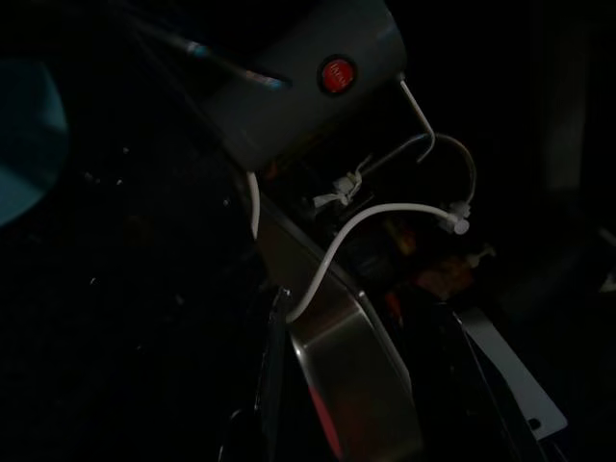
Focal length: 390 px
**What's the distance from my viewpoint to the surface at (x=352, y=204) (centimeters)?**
74.7 centimeters

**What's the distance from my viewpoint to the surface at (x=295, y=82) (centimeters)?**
45.2 centimeters

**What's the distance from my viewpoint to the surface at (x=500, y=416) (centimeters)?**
6.5 centimeters

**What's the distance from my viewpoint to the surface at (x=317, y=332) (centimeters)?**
79.7 centimeters

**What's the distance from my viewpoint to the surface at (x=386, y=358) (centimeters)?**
74.5 centimeters

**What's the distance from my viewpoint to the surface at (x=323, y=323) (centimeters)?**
79.4 centimeters

